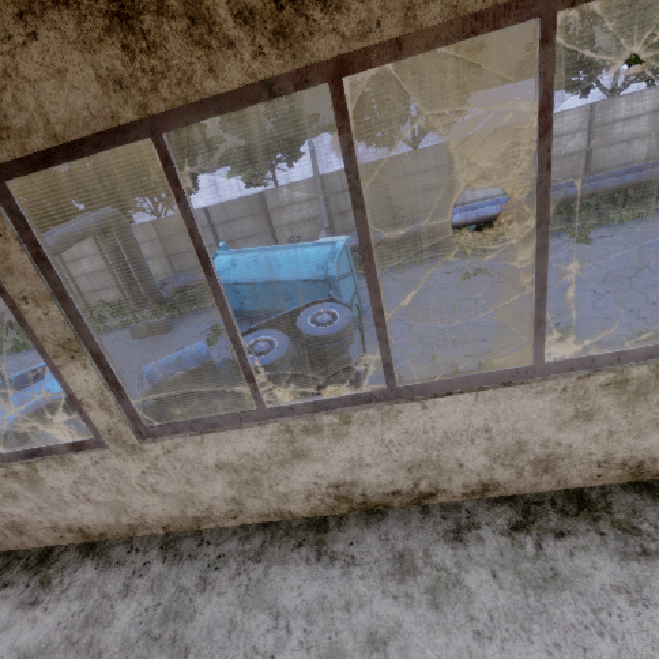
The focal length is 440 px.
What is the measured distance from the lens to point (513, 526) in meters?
2.40

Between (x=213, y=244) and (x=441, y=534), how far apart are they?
21.8 meters

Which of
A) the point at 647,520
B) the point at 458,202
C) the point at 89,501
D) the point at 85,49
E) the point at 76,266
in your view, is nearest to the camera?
the point at 85,49

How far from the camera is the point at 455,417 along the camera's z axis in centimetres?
232

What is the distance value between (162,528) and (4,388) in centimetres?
938

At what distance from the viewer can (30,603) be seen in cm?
255

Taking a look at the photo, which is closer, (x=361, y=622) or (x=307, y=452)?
(x=361, y=622)

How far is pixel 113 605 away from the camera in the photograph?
7.97 feet

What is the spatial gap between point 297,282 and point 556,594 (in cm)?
1319

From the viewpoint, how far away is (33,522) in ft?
9.28

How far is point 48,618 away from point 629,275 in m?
16.2

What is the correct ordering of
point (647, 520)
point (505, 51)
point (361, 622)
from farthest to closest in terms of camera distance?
point (505, 51) > point (647, 520) > point (361, 622)

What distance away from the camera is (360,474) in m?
2.53

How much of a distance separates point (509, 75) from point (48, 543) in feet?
309

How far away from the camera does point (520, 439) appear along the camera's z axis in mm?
2381

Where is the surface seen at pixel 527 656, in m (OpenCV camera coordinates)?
(0.86, 1.43, 1.84)

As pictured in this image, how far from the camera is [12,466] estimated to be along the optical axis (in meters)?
2.57

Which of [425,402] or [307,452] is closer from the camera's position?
[425,402]

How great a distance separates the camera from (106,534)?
287 cm

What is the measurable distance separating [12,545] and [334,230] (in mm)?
20415

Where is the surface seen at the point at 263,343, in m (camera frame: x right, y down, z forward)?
(-1.46, 0.35, 9.41)

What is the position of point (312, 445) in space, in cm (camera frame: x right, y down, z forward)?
(-10, 67, 244)

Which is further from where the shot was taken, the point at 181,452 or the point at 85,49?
the point at 181,452
